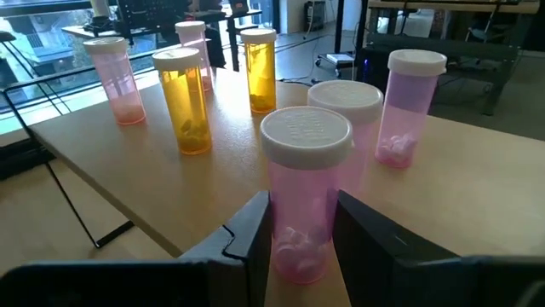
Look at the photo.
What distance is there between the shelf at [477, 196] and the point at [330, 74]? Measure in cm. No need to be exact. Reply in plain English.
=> Looks like 319 centimeters.
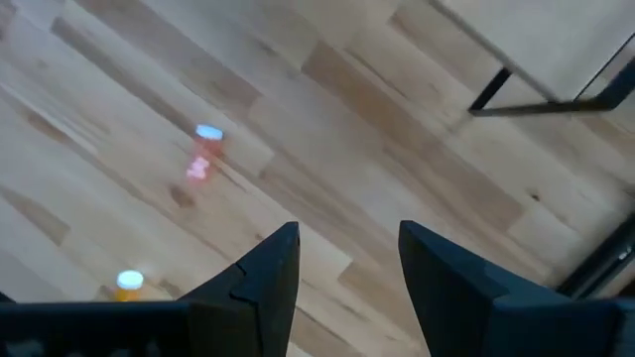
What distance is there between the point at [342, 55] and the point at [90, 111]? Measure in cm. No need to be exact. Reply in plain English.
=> Looks like 29 centimeters.
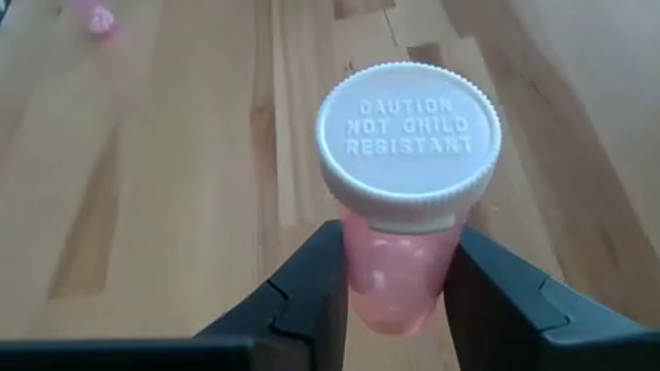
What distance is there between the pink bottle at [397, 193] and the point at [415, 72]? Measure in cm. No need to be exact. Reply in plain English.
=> Looks like 2 centimeters.
